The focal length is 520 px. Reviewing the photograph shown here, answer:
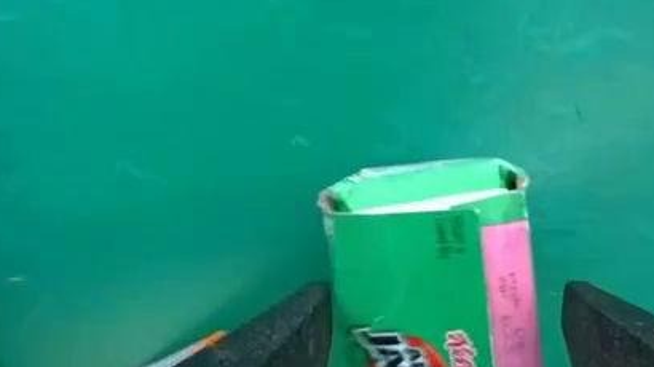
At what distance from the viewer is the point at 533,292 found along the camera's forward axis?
101mm

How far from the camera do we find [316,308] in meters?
0.09

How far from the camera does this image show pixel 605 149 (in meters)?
0.21

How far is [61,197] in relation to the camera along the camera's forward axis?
24.1 cm

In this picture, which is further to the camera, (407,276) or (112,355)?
(112,355)

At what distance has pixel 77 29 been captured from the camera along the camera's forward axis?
236 millimetres

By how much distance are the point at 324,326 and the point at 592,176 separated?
166 millimetres

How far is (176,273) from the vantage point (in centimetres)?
23.6

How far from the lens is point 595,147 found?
0.21 metres

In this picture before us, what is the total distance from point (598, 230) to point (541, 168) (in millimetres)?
38

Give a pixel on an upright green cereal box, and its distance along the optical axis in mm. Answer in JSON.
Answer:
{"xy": [429, 311], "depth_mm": 98}

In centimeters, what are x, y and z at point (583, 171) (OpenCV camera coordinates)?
(11.1, -0.5, 21.2)

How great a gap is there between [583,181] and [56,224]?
23.0cm

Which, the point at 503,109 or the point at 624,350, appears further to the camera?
the point at 503,109

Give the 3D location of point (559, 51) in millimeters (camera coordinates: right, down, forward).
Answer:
(99, -56, 211)

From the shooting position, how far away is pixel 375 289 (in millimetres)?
101

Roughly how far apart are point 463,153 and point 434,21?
2.24 inches

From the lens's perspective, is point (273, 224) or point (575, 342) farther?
point (273, 224)
